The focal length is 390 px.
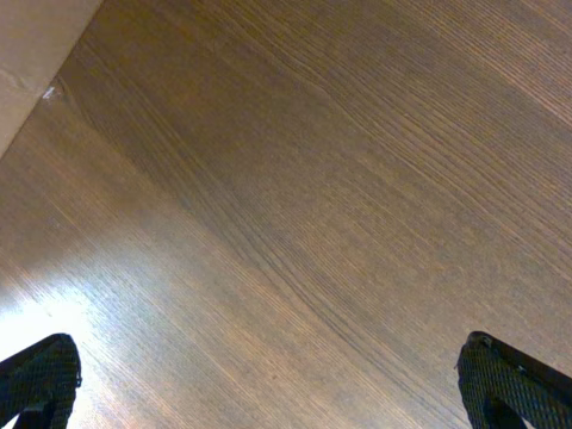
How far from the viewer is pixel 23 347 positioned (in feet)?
1.436

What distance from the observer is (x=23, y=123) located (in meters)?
0.436

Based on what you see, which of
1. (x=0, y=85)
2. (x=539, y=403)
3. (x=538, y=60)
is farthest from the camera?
(x=0, y=85)

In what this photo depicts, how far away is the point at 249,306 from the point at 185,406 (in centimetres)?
13.0

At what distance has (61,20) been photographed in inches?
15.82

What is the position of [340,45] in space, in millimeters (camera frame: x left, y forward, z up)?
(-51, 368, 160)

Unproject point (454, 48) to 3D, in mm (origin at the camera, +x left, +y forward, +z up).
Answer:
(-150, 348, 148)

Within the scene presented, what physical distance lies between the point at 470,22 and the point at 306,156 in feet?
0.610

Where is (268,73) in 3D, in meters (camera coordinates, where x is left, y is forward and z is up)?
(0.017, 0.381, 0.139)

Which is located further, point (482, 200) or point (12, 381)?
point (482, 200)

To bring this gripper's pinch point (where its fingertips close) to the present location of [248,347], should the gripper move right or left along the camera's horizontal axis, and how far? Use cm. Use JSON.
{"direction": "left", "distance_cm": 3.4}

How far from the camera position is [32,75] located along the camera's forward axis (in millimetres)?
411

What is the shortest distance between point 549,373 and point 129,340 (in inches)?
16.37

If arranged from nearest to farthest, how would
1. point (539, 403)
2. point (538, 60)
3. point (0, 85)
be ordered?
point (539, 403)
point (538, 60)
point (0, 85)

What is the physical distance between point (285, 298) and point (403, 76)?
0.770ft

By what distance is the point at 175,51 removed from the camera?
15.76 inches

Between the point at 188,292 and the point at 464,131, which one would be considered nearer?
the point at 464,131

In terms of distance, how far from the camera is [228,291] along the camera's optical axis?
388 millimetres

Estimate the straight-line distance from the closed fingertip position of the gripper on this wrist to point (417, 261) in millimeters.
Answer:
286

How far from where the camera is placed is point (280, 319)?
37.7 centimetres

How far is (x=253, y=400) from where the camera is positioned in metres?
0.383

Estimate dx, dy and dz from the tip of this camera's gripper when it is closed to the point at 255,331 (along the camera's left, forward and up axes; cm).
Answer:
(2.7, 28.7, -8.2)

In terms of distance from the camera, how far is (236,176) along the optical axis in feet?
1.268

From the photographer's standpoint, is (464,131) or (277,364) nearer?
(464,131)

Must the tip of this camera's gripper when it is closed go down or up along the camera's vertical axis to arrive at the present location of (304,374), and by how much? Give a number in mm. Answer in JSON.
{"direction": "down", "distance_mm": 121}

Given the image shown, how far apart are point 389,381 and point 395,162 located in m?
0.202

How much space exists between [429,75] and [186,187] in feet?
0.839
